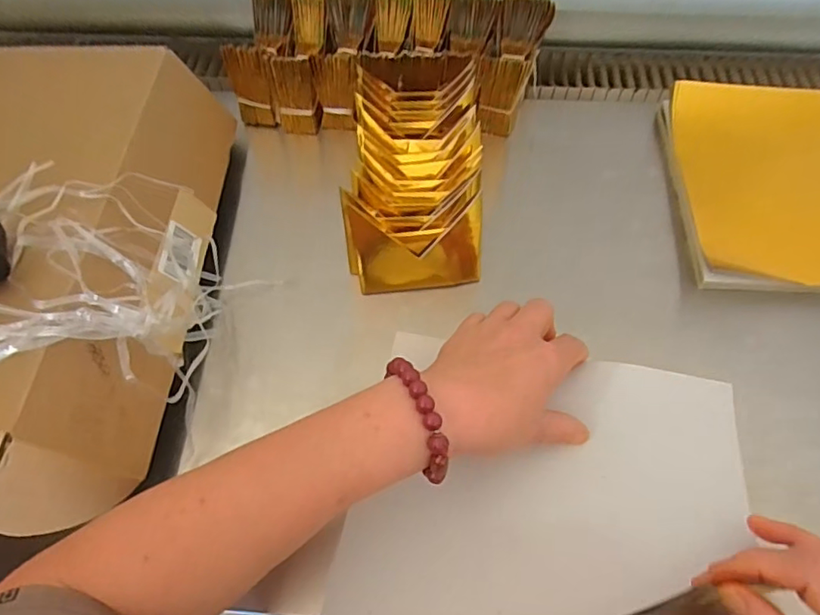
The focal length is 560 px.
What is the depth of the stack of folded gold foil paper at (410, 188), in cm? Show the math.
Endpoints: (412, 54), (412, 290)
Real span ≈ 20.0 cm
Span in pixels = 290 - 54 = 236 px
Depth = focal length · real span / span in pixels = 560 · 20.0 / 236 = 47.5 cm
